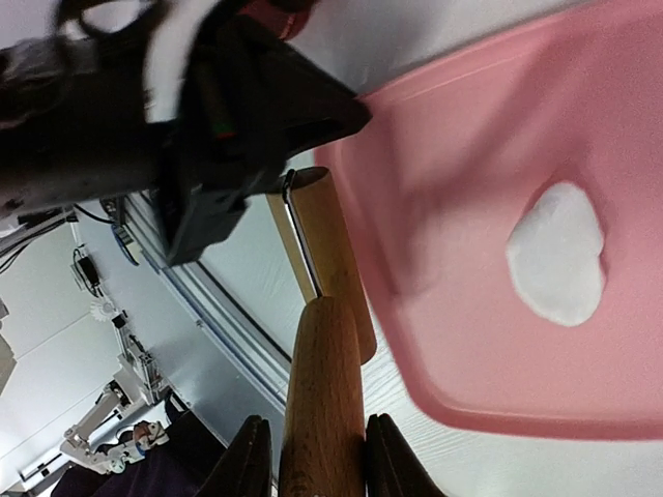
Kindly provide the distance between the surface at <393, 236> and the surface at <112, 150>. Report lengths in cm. 14.9 cm.
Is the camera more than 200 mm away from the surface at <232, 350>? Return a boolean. True
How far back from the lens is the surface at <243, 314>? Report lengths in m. 0.356 m.
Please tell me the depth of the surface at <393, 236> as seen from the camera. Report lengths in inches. 7.8 in.
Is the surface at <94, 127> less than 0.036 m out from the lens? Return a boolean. False
